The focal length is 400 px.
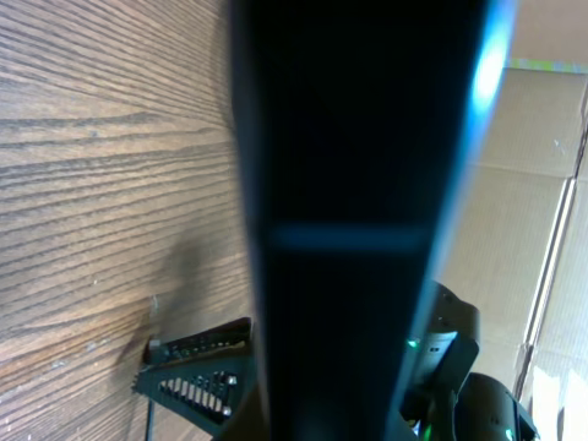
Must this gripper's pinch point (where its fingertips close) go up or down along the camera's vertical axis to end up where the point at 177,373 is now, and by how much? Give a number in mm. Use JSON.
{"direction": "down", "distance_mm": 67}

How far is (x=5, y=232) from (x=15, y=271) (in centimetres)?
2.1

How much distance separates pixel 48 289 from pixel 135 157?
0.09 metres

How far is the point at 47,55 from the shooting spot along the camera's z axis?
0.628 feet

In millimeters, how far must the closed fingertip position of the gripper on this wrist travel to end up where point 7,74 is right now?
181

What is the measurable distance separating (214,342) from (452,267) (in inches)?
29.56

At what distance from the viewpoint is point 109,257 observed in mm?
252

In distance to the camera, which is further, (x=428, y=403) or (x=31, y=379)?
(x=428, y=403)

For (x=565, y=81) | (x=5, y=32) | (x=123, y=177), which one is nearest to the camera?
(x=5, y=32)

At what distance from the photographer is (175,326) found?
333 millimetres

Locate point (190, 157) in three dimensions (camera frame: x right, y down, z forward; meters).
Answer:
(-0.079, -0.049, 0.310)

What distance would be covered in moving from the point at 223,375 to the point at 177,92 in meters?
0.20

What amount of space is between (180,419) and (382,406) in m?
0.36

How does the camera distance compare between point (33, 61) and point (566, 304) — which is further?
point (566, 304)

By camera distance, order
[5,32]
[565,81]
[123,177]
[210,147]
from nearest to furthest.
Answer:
1. [5,32]
2. [123,177]
3. [210,147]
4. [565,81]

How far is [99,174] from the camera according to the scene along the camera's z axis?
0.23 m

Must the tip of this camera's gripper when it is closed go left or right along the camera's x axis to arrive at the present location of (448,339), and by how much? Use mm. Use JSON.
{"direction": "right", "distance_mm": 97}

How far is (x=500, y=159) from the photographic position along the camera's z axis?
0.87 metres

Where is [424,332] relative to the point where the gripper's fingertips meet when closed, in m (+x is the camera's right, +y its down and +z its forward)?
(0.080, 0.036, 0.151)

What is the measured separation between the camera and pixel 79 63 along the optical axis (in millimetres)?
207

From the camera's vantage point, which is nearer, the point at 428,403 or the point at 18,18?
the point at 18,18

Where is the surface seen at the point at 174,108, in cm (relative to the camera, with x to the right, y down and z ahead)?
(-8.3, -7.9, 28.1)

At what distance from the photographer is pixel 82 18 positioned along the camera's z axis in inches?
8.05

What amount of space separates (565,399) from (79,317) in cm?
103.9

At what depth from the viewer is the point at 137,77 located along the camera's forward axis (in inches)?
9.67

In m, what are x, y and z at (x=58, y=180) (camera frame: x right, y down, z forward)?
(-0.122, -0.021, 0.209)

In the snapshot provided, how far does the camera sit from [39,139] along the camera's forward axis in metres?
0.20
